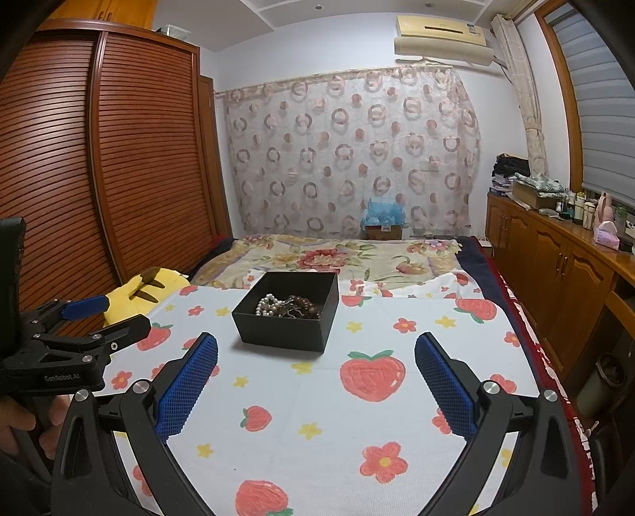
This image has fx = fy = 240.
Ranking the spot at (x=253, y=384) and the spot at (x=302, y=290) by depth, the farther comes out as the spot at (x=302, y=290).
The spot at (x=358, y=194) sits 207 centimetres from the camera.
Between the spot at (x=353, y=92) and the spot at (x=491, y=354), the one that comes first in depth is the spot at (x=491, y=354).
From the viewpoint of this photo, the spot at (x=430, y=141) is 169 centimetres away.
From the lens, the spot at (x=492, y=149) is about 154 centimetres away.
